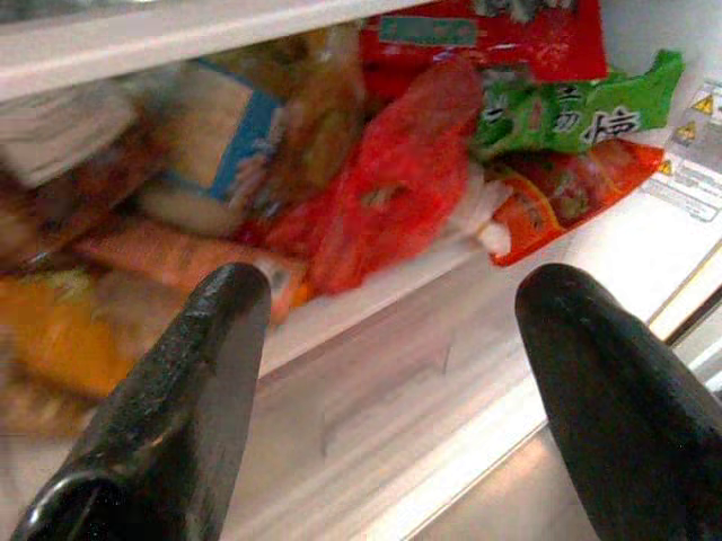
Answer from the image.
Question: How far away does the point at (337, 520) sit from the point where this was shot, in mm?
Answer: 513 mm

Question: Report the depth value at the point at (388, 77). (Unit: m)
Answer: 0.327 m

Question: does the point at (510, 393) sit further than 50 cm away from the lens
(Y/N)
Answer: Y

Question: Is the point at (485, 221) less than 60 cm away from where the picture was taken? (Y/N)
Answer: Y

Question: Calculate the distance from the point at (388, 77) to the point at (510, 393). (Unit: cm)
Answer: 46.6 cm

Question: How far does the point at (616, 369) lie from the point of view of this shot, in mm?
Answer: 68 mm

